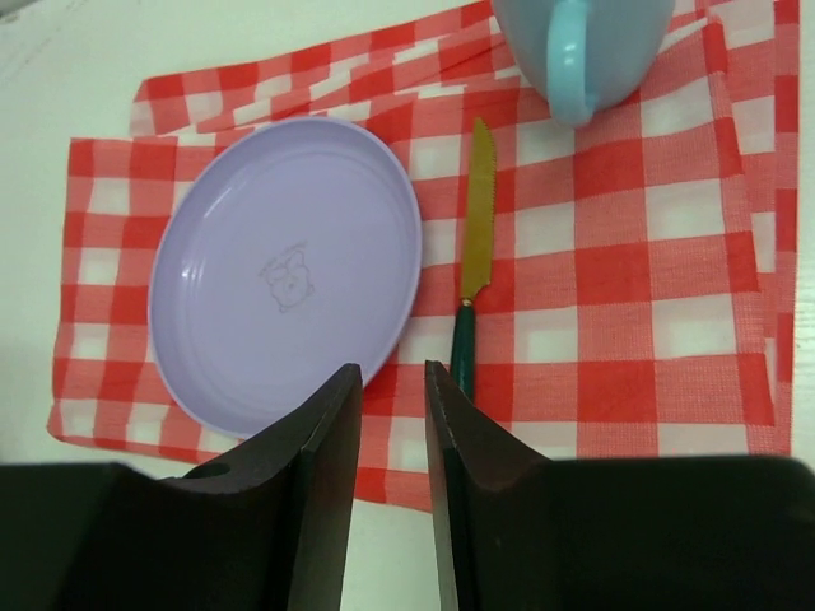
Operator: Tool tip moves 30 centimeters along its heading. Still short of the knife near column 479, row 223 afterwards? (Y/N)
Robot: N.
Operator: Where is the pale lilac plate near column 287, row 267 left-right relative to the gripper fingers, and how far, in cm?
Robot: Left: 7.2 centimeters.
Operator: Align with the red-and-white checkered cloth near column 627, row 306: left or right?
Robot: Right.
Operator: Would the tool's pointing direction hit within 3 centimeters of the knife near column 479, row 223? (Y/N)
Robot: N.
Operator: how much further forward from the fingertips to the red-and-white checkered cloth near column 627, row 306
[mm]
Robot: 70 millimeters.
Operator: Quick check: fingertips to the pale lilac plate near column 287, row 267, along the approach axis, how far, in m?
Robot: 0.146 meters.
